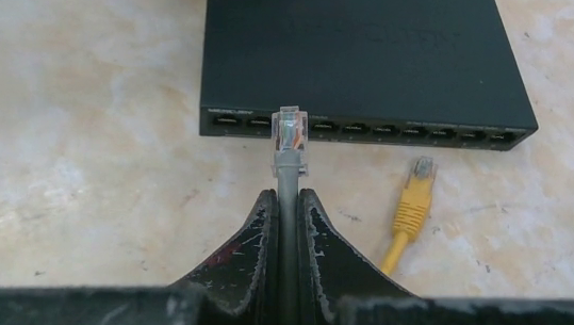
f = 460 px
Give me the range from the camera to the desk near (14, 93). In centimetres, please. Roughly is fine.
approx. 20 cm
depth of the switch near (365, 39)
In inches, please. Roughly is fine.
approx. 9 in
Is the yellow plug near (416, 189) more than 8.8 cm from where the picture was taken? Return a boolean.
true
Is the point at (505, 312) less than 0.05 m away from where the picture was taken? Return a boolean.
true
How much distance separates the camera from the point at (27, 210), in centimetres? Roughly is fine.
approx. 18 cm
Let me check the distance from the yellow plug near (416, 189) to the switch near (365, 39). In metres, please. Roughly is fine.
approx. 0.08 m
